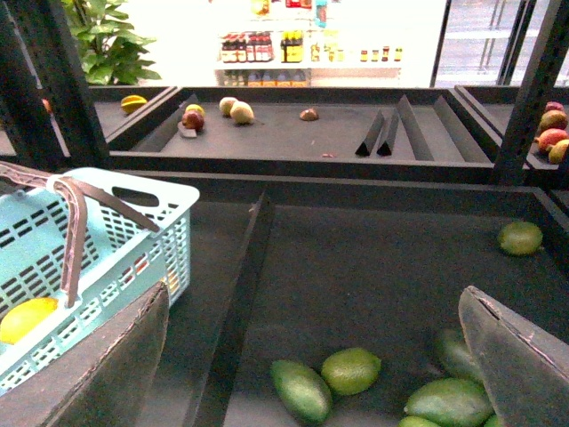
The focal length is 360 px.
Prompt: Do I correct left or right to get aligned with the pale blue basket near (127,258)?
Response: left

Prompt: Along the approach direction, how far is the pale blue basket past the fingertips? Report lengths in inches. Leave out the unit.
Response: 10.4

